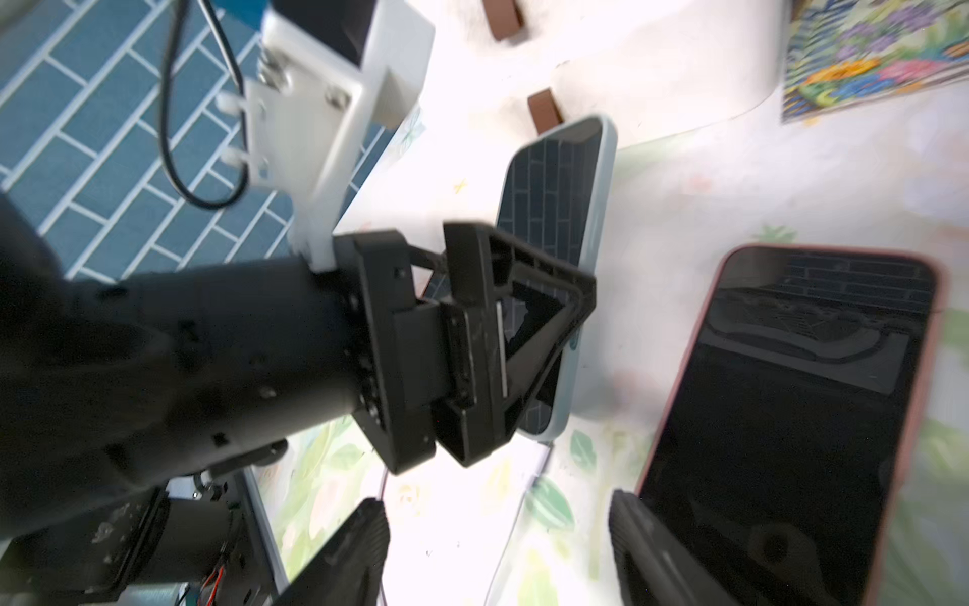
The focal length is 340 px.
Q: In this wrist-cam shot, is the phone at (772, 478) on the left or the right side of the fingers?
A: right
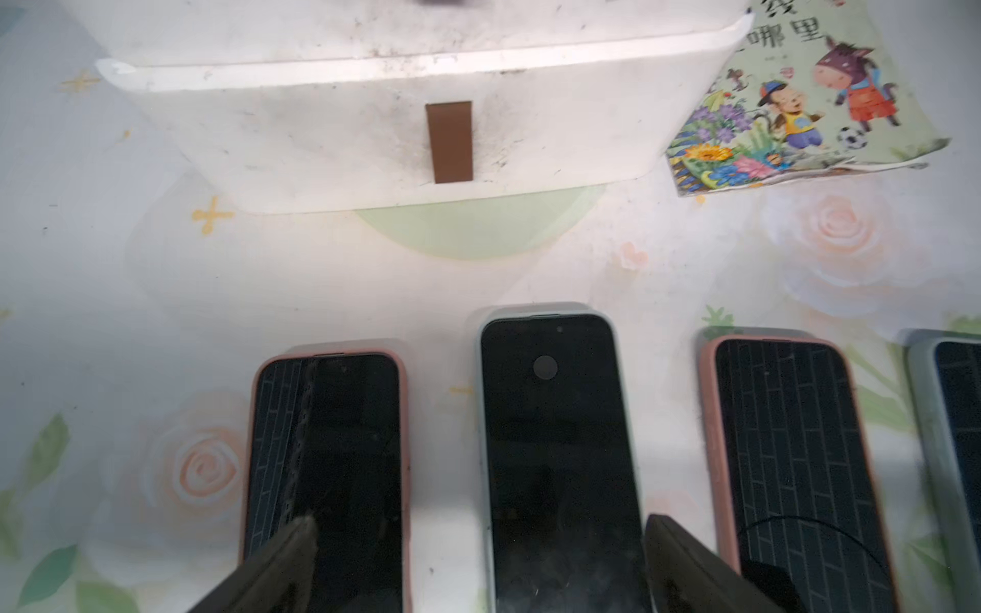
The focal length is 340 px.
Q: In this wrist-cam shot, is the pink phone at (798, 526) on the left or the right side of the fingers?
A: right
